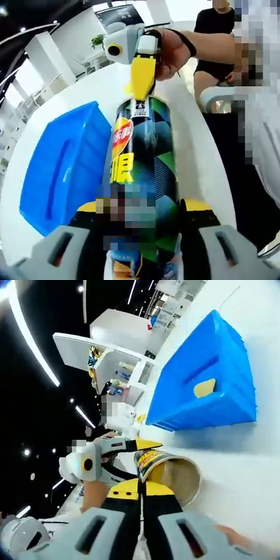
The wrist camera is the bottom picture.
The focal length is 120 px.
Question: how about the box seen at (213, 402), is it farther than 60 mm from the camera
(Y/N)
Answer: Y.

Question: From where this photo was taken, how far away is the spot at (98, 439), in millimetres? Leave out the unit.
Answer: 255

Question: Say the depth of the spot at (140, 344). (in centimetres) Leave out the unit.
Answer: 247.4

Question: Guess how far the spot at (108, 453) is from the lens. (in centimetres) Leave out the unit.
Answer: 24.5

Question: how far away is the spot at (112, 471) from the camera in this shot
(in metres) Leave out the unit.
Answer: 0.243

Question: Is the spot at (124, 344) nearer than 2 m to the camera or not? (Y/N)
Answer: N.

